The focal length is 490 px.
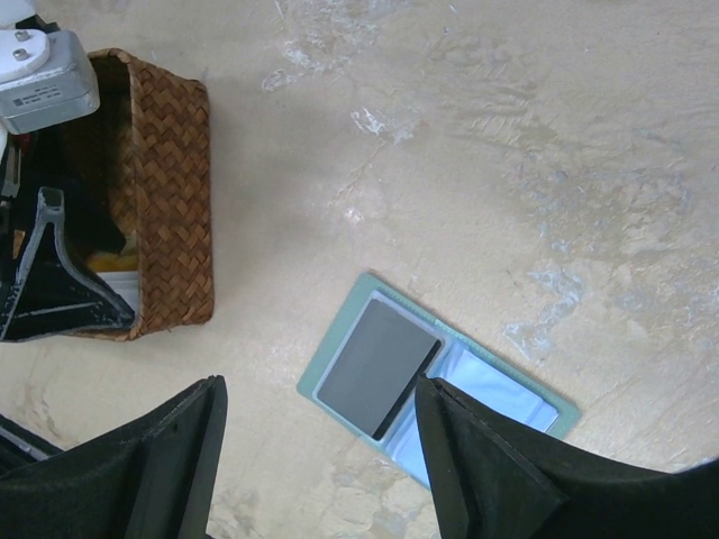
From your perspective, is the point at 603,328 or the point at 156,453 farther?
the point at 603,328

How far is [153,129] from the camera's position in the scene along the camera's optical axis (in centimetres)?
31.2

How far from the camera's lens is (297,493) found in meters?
0.37

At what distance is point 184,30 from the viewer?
1.213 feet

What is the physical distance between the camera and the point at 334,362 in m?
0.34

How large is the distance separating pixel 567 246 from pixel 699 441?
13.0 centimetres

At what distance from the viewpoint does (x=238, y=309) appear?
0.37m

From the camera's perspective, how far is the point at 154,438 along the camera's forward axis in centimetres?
8.7

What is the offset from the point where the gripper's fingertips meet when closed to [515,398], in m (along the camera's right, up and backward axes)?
(0.106, -0.041, -0.158)

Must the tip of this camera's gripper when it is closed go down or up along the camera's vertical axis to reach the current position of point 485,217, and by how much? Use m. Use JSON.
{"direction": "up", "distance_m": 0.070}

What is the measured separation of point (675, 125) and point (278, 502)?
0.37 m

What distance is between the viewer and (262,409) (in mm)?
375

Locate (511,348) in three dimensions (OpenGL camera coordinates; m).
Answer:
(0.094, -0.050, -0.311)

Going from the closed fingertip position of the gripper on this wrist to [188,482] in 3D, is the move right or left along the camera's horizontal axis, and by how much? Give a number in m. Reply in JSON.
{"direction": "left", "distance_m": 0.025}

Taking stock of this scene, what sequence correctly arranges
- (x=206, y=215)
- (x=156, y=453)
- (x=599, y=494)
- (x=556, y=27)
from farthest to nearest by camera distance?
(x=206, y=215)
(x=556, y=27)
(x=156, y=453)
(x=599, y=494)

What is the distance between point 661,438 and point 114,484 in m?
0.31

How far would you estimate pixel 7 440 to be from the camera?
474 mm

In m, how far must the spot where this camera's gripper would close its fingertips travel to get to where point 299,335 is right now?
0.22

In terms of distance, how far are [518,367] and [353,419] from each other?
0.379ft

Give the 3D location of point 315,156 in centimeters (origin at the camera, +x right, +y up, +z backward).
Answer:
(-3.2, 7.9, -34.3)

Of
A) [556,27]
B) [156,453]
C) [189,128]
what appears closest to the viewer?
[156,453]

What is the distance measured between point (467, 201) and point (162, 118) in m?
0.21

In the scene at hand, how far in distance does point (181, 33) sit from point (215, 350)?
0.25 metres

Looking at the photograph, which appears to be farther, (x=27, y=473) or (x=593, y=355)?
(x=593, y=355)

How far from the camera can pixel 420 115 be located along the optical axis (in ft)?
1.04

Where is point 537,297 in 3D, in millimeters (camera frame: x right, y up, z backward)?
(107, -17, -303)

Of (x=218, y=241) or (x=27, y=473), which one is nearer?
(x=27, y=473)
